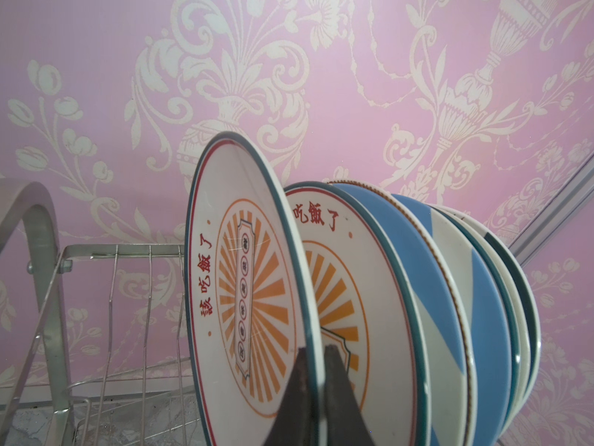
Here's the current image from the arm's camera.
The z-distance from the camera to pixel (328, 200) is 15 cm.
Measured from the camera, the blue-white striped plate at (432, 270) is 12 cm away.
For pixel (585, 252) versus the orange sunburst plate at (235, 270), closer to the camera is the orange sunburst plate at (235, 270).
